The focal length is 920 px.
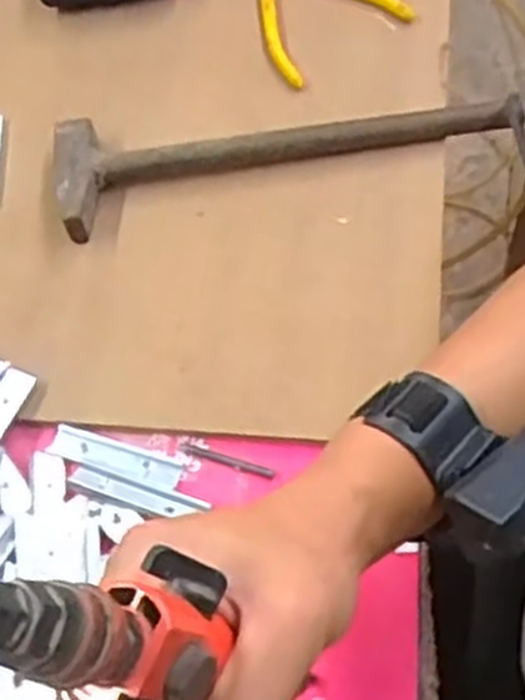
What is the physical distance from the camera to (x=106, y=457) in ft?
1.74

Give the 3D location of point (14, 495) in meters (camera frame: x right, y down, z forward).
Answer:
(-0.134, 0.078, 0.517)

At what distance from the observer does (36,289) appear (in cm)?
58.0

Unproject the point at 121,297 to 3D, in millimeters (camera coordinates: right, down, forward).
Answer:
(-86, -33, 574)

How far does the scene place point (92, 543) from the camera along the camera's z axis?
497 mm

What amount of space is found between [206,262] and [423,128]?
16.8cm

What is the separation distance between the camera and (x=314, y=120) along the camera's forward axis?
2.022 feet

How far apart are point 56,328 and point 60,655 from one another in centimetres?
34.2

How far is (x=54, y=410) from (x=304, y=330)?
151 mm

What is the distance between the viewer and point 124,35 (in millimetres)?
671

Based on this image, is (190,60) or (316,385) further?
(190,60)

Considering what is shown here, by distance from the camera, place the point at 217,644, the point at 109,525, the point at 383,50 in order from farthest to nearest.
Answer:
the point at 383,50, the point at 109,525, the point at 217,644

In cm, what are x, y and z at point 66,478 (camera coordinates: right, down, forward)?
(-10.7, 7.0, 52.1)

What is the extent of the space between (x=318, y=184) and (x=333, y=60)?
105mm

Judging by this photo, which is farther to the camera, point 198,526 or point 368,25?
point 368,25

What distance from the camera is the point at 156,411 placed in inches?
21.16

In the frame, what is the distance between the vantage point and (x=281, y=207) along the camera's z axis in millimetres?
593

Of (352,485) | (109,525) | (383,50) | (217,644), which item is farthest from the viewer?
(383,50)

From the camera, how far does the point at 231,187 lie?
599 mm

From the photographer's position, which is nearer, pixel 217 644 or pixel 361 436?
pixel 217 644

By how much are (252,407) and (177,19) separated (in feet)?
1.03

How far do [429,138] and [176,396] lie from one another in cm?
23.9

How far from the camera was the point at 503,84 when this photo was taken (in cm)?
141.1
